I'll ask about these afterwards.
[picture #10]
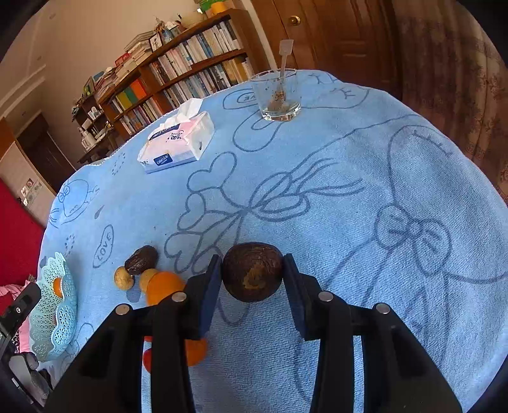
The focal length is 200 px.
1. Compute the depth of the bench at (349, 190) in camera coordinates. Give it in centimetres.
16.8
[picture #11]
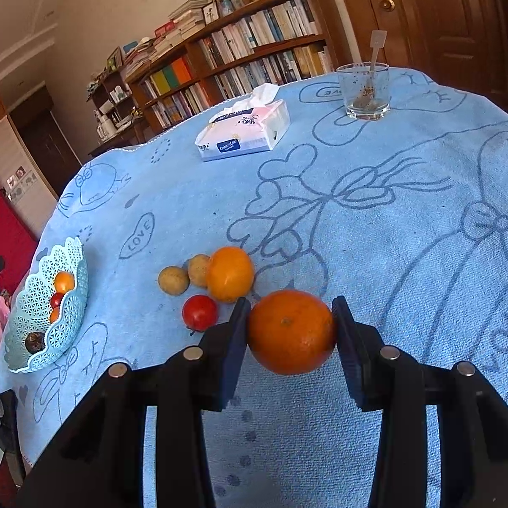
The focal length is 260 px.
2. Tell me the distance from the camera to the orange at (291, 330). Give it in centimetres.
9.7
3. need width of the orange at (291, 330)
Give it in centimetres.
3.7
